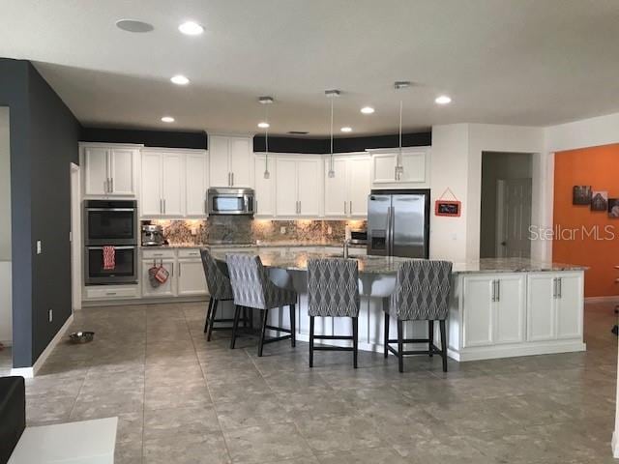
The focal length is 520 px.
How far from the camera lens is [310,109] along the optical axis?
6207 mm

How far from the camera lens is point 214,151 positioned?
8062 millimetres

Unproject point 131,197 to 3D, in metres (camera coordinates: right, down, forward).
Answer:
(-2.61, -0.50, 7.59)

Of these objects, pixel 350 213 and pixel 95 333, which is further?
pixel 350 213

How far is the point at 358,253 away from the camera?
8156 mm

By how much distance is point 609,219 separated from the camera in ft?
26.9

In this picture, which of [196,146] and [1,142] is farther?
[196,146]

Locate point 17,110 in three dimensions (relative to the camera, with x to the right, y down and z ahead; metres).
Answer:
(-2.42, -1.01, 4.30)

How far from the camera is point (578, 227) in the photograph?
8023 millimetres

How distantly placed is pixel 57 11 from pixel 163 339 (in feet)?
11.5

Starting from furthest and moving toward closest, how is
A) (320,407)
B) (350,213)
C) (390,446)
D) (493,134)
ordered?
1. (350,213)
2. (493,134)
3. (320,407)
4. (390,446)

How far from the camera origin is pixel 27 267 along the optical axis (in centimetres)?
437

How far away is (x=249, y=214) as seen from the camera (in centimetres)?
826

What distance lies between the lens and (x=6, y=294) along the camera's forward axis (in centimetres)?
546

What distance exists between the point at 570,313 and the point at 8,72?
18.3 feet

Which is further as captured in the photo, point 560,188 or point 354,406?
point 560,188

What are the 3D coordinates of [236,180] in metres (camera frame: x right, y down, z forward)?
(-1.15, -0.82, 8.20)

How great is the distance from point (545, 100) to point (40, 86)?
505cm

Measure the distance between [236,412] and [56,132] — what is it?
3736 millimetres

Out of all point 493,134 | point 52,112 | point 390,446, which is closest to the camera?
point 390,446

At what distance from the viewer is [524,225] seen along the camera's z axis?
7.98m

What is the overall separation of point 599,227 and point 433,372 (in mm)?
5247

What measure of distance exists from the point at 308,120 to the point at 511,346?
378 centimetres
